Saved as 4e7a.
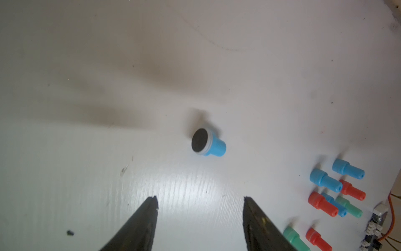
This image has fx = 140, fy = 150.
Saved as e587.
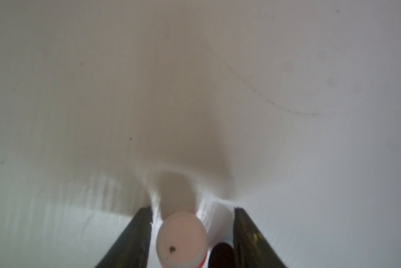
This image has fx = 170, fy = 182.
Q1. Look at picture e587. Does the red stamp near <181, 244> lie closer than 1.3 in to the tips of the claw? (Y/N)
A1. Y

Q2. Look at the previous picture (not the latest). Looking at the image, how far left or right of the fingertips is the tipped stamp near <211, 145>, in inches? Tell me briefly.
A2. It comes to 0.4 in right.

